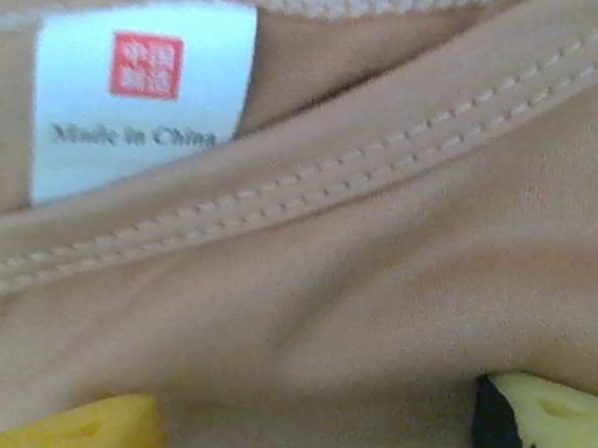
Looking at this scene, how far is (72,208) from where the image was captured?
8.8 cm

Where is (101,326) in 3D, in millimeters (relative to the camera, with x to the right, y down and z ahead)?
(-27, 14, 97)

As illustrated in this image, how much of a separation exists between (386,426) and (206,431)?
25 millimetres

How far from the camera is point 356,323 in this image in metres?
0.096

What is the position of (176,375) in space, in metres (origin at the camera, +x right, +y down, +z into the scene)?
(-0.017, 0.021, 0.098)

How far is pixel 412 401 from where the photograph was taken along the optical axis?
0.324 feet

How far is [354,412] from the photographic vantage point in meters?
0.100

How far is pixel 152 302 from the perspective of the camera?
9.6 cm

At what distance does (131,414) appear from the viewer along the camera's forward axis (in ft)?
0.267

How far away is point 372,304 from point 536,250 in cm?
2.3

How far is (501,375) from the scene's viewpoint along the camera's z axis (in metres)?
0.092

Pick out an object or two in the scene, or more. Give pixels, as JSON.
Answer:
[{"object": "white rectangular label", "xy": [142, 98]}]

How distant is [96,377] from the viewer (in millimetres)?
98

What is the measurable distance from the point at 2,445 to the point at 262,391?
37mm
